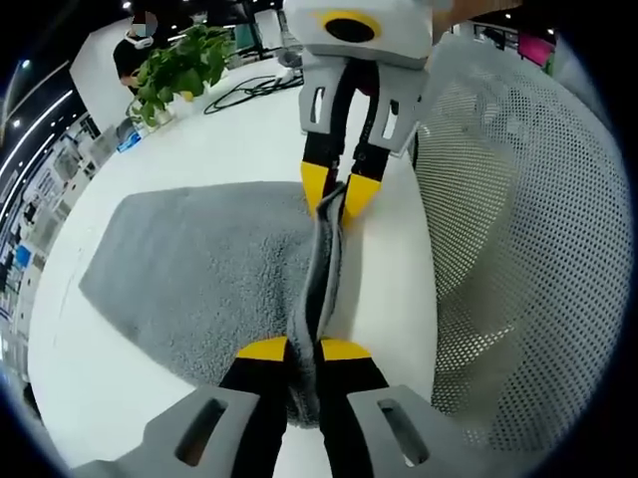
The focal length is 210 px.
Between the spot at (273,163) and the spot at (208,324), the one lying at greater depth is the spot at (273,163).
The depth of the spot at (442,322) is 5 in.
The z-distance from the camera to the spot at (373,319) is 5 in.
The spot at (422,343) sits 5 in from the camera.
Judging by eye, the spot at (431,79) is 3 in from the camera.
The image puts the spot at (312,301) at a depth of 5 in.
